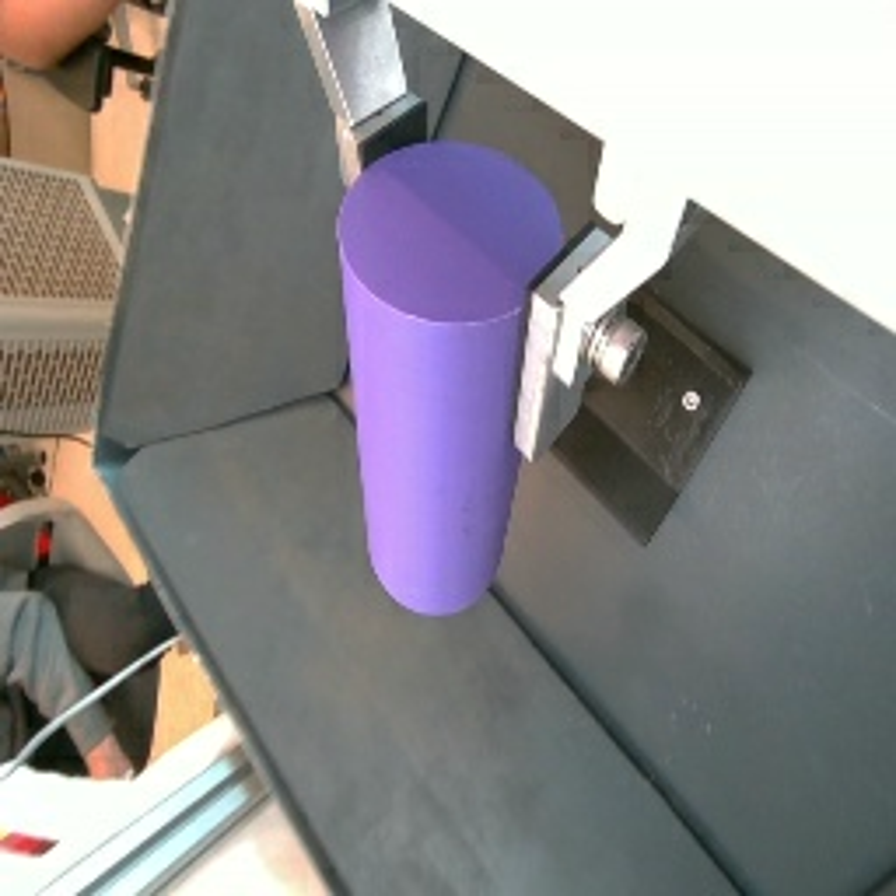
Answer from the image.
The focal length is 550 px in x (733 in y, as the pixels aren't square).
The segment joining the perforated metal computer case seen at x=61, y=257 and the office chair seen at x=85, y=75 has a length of 73.7 cm.
